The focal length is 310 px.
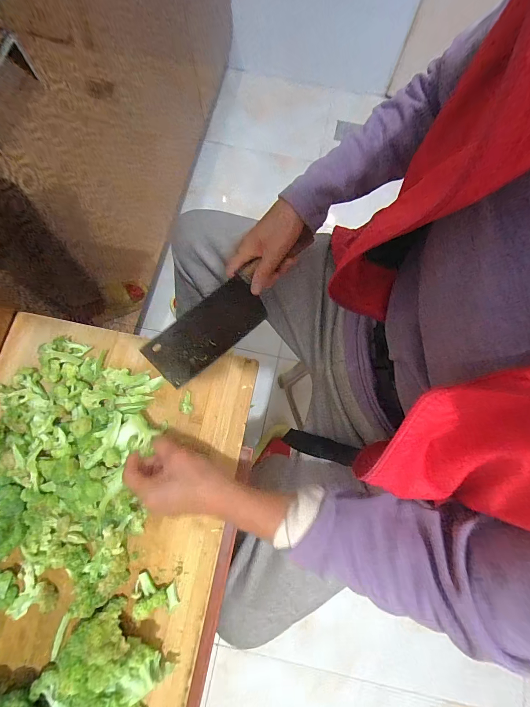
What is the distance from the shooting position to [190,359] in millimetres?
422

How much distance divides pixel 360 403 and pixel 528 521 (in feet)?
0.648

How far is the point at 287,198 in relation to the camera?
0.381 metres

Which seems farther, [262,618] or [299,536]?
[262,618]

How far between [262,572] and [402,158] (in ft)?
1.831

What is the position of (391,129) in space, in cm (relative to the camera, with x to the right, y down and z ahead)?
(13.9, -24.7, 34.4)

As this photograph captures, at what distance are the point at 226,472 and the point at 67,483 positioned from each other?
0.673ft

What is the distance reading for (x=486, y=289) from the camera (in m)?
0.194

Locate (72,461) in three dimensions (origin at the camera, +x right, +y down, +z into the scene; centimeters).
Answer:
(-25.4, 14.2, 41.1)

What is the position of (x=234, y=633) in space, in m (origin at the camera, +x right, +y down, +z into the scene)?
(-0.041, 0.384, 0.428)

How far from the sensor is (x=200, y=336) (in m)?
0.419

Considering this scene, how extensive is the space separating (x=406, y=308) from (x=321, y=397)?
0.764ft

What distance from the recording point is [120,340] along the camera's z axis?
0.492m

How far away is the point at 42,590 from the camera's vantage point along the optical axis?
1.278ft

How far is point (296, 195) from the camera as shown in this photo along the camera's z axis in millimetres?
379

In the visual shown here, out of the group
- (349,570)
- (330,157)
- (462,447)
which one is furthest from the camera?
(330,157)

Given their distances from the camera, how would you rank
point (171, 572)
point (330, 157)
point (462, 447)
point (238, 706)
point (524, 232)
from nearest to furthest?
1. point (524, 232)
2. point (462, 447)
3. point (330, 157)
4. point (171, 572)
5. point (238, 706)

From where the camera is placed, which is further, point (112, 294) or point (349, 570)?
point (112, 294)

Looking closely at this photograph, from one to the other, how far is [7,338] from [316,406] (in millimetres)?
492

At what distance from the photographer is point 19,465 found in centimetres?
40.1

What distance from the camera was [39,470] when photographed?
408 mm

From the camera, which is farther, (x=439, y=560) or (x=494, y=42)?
(x=439, y=560)

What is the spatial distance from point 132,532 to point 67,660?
0.424ft
